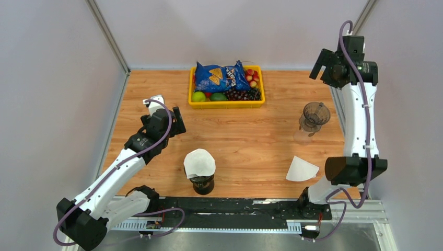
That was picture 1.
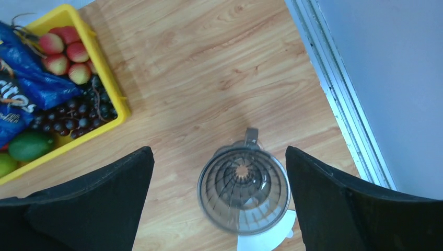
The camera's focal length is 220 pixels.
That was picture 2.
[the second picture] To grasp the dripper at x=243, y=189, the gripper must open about 10.1 cm.
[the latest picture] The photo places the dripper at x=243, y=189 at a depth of 30.1 cm.
